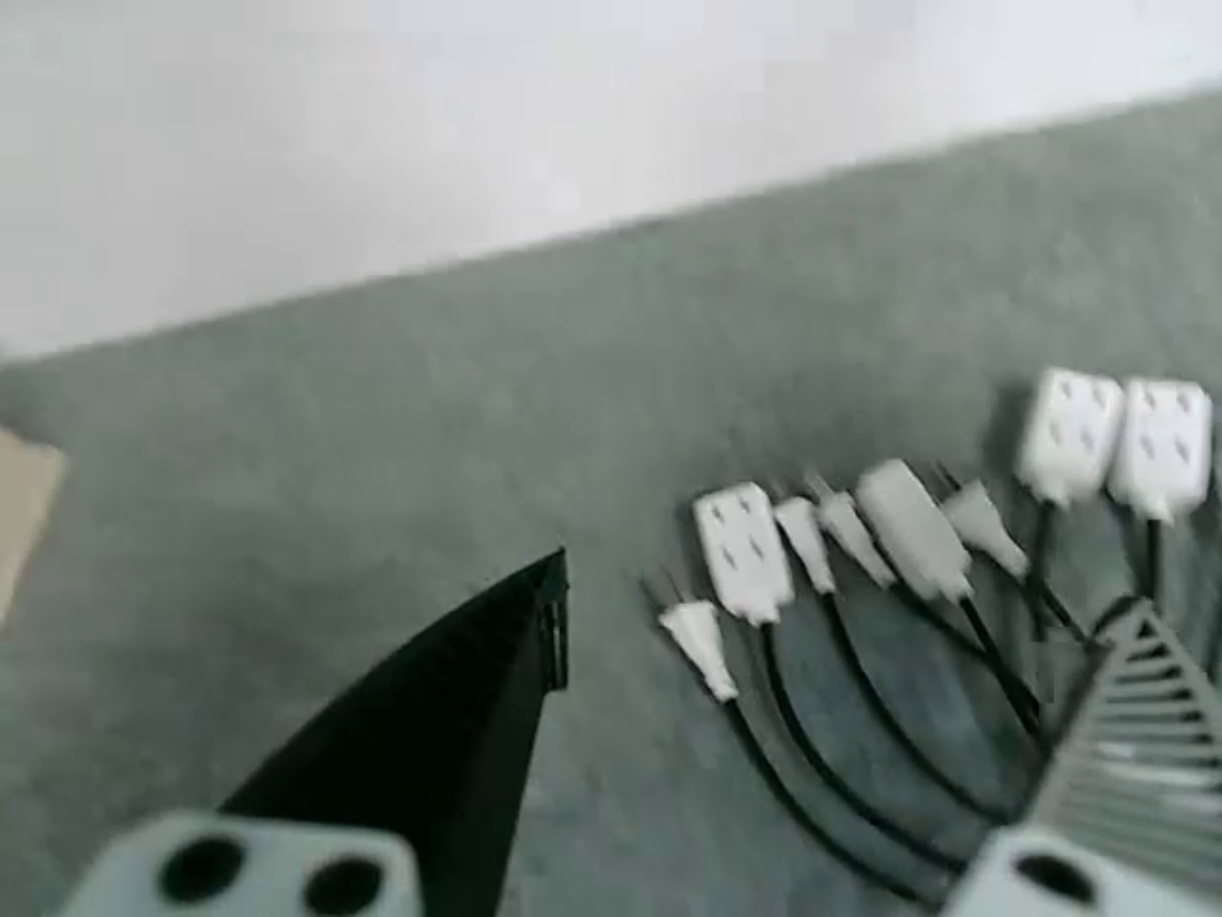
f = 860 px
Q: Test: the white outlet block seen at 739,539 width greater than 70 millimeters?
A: Nope
